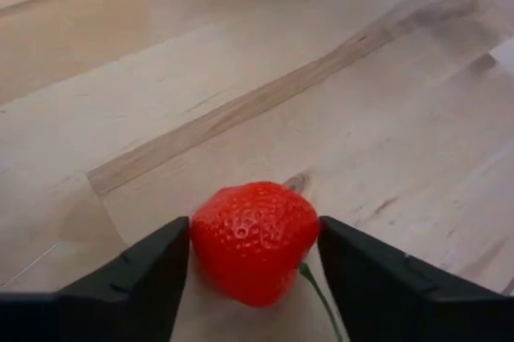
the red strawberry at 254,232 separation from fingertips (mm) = 17
